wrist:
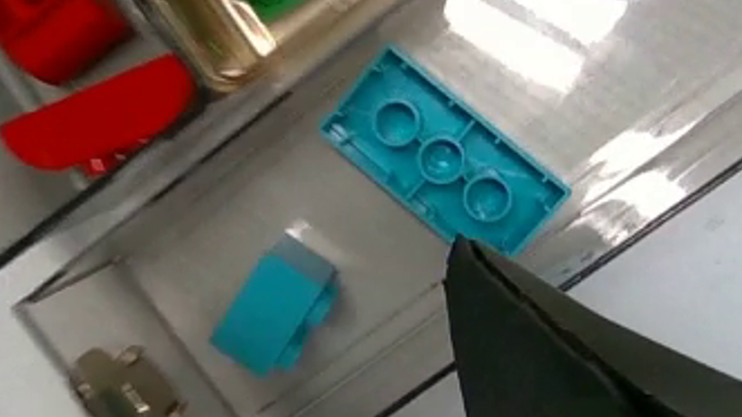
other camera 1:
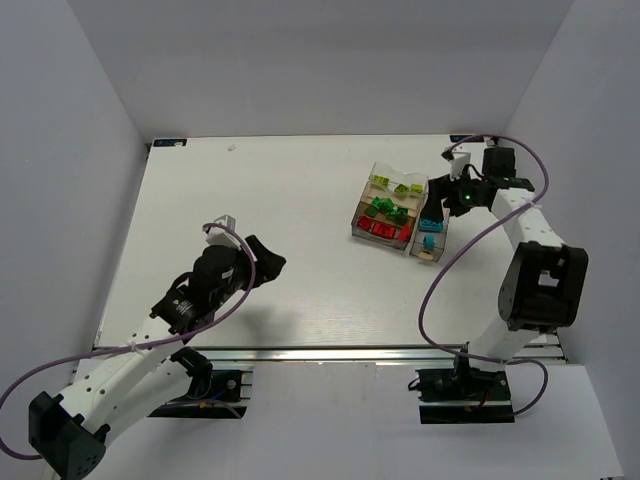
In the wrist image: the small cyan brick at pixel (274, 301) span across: 2.4 cm
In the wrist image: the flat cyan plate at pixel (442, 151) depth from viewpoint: 24.5 cm
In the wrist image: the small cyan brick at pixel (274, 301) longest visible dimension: 3.9 cm
